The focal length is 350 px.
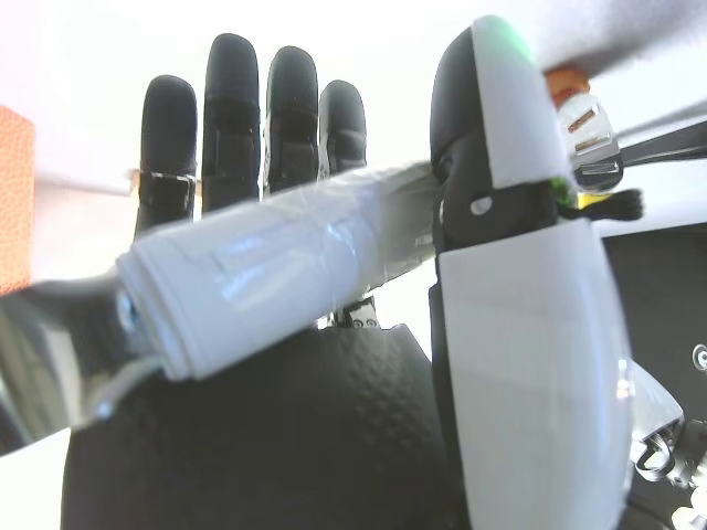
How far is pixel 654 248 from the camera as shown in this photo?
54.3cm

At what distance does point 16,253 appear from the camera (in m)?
0.181

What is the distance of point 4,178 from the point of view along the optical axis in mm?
174

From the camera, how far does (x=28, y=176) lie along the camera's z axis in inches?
7.34

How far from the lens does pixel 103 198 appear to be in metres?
0.285

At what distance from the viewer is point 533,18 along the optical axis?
127 mm

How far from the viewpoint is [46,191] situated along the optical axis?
10.19 inches

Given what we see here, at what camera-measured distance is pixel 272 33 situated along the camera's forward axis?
13.4 centimetres

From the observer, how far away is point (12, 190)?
17.9 cm
